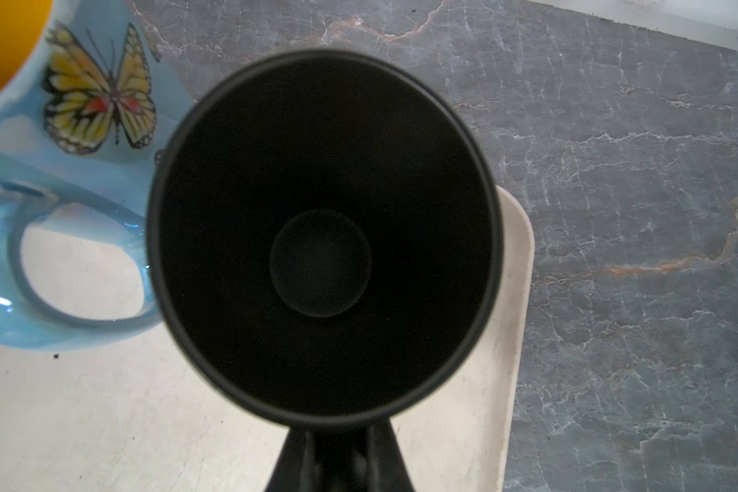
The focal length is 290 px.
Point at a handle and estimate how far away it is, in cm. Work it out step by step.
Pixel: (6, 306)
Endpoints: (28, 166), (57, 348)
Span in the image = sqrt((57 - 28)^2 + (348 - 166)^2) = 184 px
Actual span: about 4.9 cm
Depth = focal length * actual span / span in the image = 290 * 4.9 / 184 = 7.7 cm
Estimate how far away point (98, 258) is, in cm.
17.1
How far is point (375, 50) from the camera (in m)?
0.20
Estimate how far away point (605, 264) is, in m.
0.18
